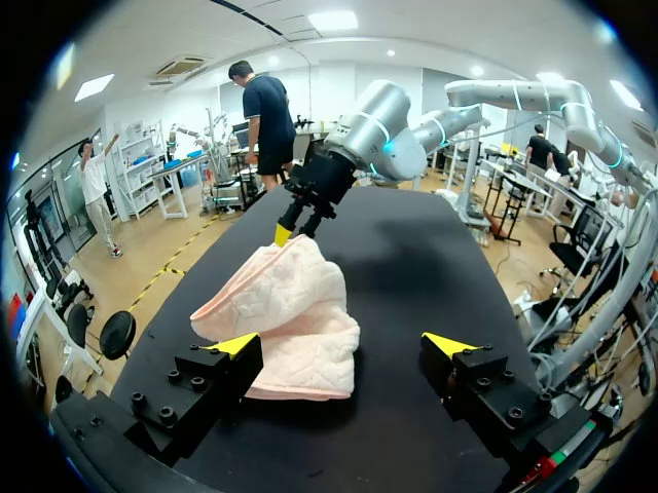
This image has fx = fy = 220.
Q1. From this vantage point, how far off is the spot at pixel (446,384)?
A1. 0.074 metres.

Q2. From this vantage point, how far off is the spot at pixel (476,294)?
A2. 0.353 metres.

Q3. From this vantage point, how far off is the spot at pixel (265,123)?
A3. 1.271 metres.

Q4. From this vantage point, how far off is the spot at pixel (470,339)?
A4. 0.277 metres.

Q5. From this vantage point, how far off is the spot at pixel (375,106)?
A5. 0.306 metres.

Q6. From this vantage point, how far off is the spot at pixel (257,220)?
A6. 0.597 metres.

